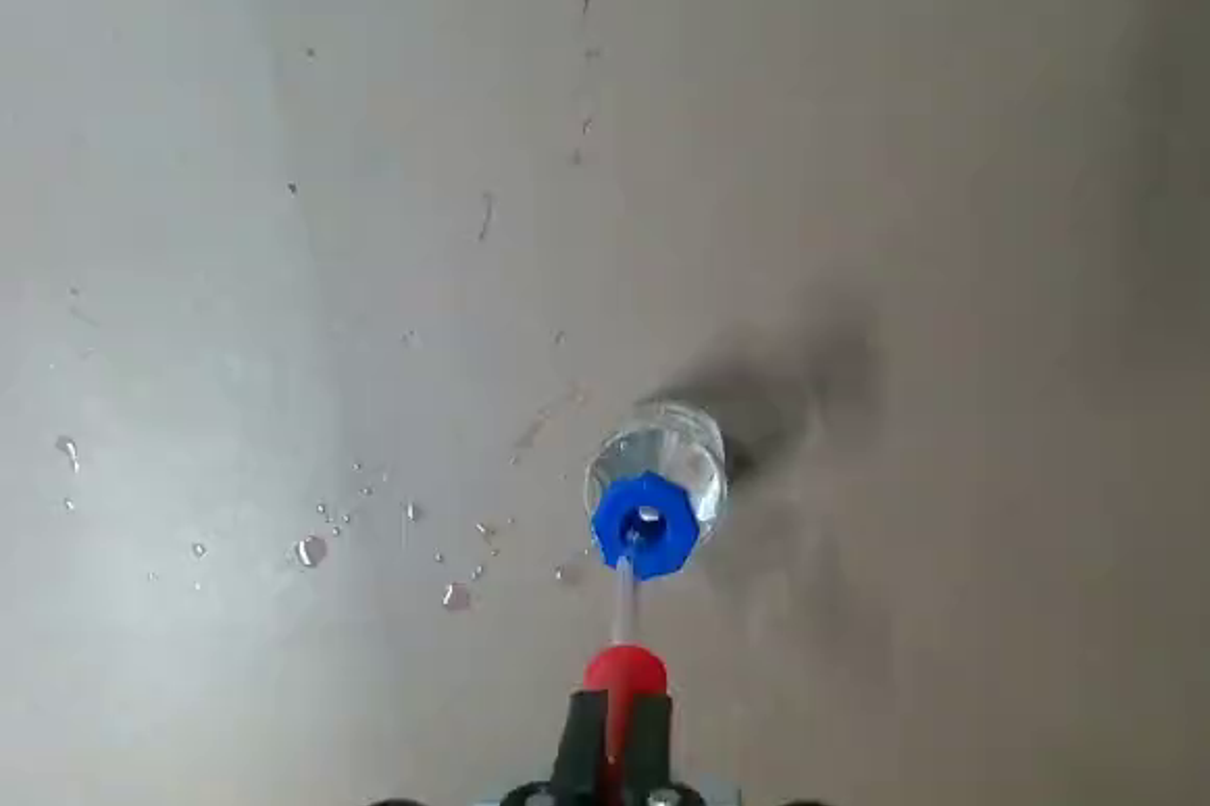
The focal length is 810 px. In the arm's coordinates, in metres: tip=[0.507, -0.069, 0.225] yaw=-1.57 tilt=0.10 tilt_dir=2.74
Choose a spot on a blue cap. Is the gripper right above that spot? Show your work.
Blue cap: at (644, 523)
Spot straight below the gripper: (658, 541)
Error right in the picture ≈ -0.005 m
Error up in the picture ≈ 0.004 m
Picture right, in the arm's axes = (cos(yaw), sin(yaw)) = (cos(-1.57), sin(-1.57)) = (0.001, -1.000)
Picture up, in the arm's axes = (-sin(yaw), cos(yaw)) = (1.000, 0.001)
Move = error right × picture right + error up × picture up = -0.005 × (0.001, -1.000) + 0.004 × (1.000, 0.001) = (0.004, 0.005) m
New position = tip + move = (0.507, -0.069) + (0.004, 0.005) = (0.511, -0.064) m
Distance to move = √(0.004² + 0.005²) = 0.006 m
Lined up (within 0.02 m)? 0.006 < 0.02, so yes
